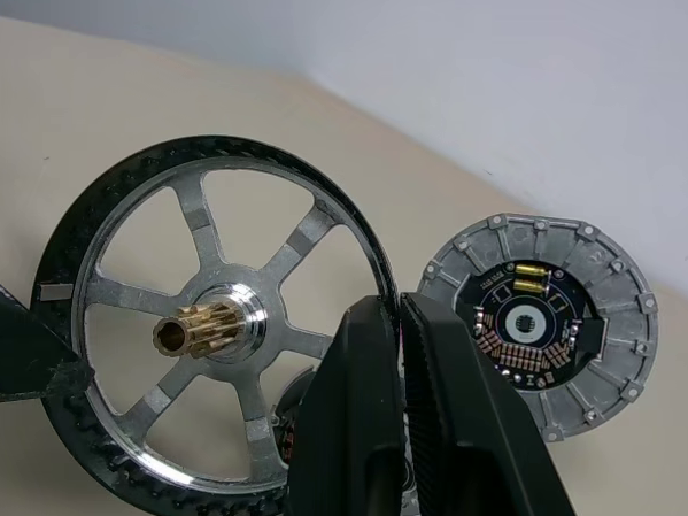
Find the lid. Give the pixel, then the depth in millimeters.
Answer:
[540, 331], 184 millimeters

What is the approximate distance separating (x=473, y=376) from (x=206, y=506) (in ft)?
0.27

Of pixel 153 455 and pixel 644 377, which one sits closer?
pixel 153 455

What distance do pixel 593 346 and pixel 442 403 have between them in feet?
0.47

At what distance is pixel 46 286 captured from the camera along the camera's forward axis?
10.6 cm

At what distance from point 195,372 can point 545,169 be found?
24.34 inches

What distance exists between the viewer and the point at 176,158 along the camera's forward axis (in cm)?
10.1

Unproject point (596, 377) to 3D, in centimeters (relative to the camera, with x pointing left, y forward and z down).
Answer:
(-9.8, 17.4, 4.6)

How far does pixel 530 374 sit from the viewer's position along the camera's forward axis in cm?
18.6

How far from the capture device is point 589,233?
0.17 m

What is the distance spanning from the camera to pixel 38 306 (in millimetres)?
105

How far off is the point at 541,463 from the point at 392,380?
0.02m

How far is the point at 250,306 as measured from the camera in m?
0.10

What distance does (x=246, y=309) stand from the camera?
101 millimetres

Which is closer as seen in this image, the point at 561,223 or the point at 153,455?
the point at 153,455

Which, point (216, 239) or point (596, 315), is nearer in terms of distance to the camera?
point (216, 239)

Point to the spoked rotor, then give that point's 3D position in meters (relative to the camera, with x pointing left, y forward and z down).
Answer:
(196, 331), at (0.029, 0.089, 0.015)

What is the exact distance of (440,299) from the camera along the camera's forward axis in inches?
7.69

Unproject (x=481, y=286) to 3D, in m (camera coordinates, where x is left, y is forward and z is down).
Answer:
(-0.059, 0.193, 0.012)
